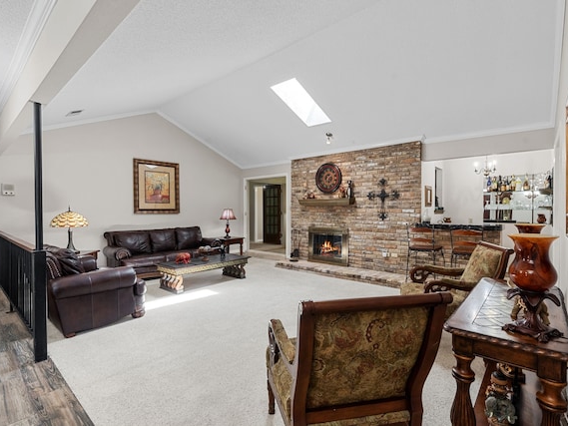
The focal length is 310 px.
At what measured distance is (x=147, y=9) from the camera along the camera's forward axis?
2622mm

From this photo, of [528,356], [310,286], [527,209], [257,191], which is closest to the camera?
[528,356]

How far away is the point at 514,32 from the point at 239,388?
14.2 ft

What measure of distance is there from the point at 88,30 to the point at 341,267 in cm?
548

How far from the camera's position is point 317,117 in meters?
5.93

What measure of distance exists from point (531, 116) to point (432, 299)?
15.0 feet

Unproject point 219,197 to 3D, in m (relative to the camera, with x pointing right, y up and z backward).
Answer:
(-1.67, 0.41, -8.15)

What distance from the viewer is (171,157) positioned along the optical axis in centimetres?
718

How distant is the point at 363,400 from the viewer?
138cm

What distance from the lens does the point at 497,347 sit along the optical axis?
1274 mm

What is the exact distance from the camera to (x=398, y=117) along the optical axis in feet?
16.8

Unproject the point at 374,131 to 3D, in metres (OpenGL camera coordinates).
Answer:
(1.64, 1.47, -5.63)

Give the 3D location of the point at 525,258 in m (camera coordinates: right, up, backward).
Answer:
(1.05, -0.20, -1.35)

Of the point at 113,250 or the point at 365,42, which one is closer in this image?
the point at 365,42

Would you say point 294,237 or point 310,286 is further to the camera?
point 294,237

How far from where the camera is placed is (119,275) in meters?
3.44

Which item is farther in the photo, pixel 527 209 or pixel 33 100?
pixel 527 209

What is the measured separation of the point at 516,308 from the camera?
4.82 ft

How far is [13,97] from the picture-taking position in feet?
11.1

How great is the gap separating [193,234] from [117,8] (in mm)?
5687

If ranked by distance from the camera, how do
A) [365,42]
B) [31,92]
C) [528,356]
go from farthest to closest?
[365,42], [31,92], [528,356]

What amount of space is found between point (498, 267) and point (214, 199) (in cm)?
654

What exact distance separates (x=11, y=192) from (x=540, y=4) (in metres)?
7.44
